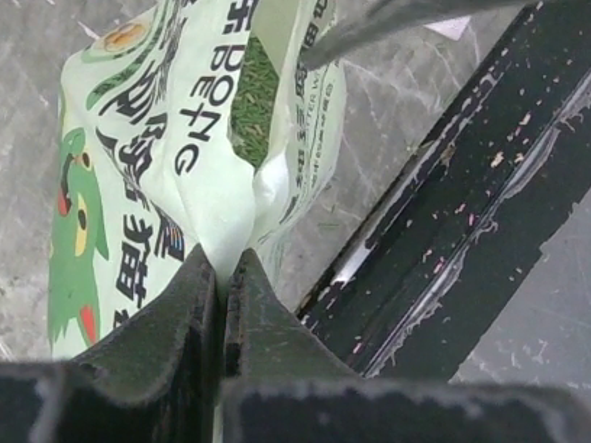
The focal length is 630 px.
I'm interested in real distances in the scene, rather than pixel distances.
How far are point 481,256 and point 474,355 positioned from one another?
0.072 meters

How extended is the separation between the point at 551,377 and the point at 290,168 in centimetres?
40.4

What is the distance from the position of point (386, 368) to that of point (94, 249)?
0.898 ft

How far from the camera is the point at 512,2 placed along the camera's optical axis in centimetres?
13.5

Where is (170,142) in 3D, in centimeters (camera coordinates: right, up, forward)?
(-3.0, 1.9, 14.7)

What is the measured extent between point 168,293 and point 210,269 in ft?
0.053

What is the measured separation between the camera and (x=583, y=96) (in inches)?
17.21

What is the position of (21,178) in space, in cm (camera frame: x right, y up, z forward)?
(-16.3, 2.5, 36.1)

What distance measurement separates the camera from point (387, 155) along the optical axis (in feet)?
1.362

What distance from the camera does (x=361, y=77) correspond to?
40.0cm

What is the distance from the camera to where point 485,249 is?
1.451 feet

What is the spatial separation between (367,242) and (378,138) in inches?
2.74

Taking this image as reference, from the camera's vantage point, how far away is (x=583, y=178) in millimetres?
450

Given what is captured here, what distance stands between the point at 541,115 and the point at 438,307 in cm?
15.0

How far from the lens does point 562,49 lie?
0.430 meters

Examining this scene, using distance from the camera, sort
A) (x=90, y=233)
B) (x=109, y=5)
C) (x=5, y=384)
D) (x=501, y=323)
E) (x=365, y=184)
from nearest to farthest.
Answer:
1. (x=5, y=384)
2. (x=90, y=233)
3. (x=109, y=5)
4. (x=365, y=184)
5. (x=501, y=323)

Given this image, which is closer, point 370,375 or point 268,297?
point 268,297

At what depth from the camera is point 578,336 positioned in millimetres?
477

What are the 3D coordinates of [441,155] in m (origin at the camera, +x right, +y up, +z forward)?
(0.097, 0.045, 0.424)

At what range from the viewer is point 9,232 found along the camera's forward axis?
366mm

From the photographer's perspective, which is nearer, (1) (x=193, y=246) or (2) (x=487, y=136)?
(1) (x=193, y=246)

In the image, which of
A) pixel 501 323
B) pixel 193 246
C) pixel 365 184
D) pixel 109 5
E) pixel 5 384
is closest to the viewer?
pixel 5 384

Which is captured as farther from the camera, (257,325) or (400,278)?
(400,278)
